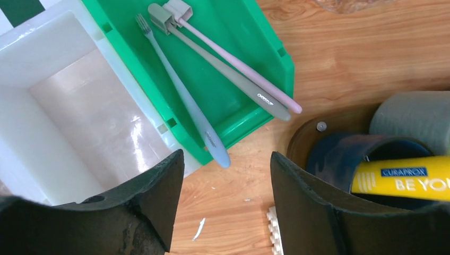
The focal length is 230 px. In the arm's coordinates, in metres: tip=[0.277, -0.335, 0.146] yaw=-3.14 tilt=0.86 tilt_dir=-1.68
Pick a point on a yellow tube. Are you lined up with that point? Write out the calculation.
Yellow tube: at (414, 178)
Spot straight below the gripper: (216, 145)
Gap right in the picture ≈ 0.159 m
Gap up in the picture ≈ -0.021 m
Picture right, in the arm's axes = (cos(yaw), sin(yaw)) = (cos(-3.14), sin(-3.14)) = (-1.000, -0.002)
Picture up, in the arm's axes = (-sin(yaw), cos(yaw)) = (0.002, -1.000)
Move = gap right × picture right + gap up × picture up = 0.159 × (-1.000, -0.002) + (-0.021) × (0.002, -1.000) = (-0.159, 0.021) m
Goal = tip + move = (0.277, -0.335) + (-0.159, 0.021) = (0.118, -0.314) m
Distance to move = √((-0.159)² + 0.021²) = 0.160 m
Lined up (within 0.02 m)? 0.160 ≥ 0.02, so no
